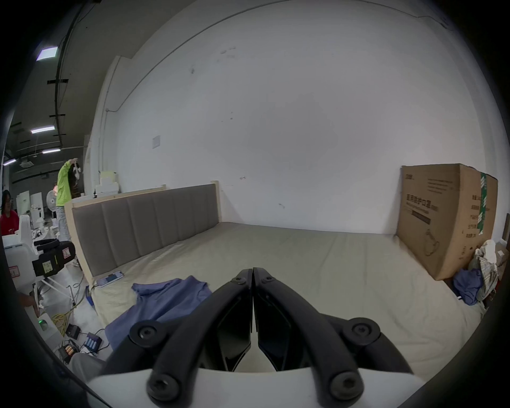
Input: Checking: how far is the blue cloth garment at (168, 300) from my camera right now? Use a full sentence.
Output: The depth of the blue cloth garment at (168, 300) is 38.0 centimetres.
